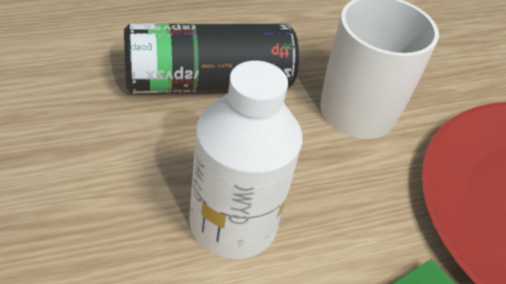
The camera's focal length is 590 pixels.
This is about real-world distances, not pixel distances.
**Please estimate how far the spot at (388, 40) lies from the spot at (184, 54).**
roughly 0.163m

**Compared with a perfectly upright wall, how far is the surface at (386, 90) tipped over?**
roughly 1°

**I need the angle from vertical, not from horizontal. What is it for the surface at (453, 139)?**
roughly 68°

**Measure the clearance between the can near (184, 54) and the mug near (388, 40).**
roughly 0.022m

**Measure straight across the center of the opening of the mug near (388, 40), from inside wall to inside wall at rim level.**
roughly 0.065m

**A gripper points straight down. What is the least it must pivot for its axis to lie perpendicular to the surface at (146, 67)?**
roughly 65°

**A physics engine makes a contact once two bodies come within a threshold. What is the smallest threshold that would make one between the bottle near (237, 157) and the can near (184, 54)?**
roughly 0.083m

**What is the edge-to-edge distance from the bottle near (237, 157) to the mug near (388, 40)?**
roughly 0.092m

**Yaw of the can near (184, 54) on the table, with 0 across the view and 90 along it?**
roughly 9°

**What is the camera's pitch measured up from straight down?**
roughly 43°

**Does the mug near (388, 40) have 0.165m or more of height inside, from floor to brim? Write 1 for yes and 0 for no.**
0

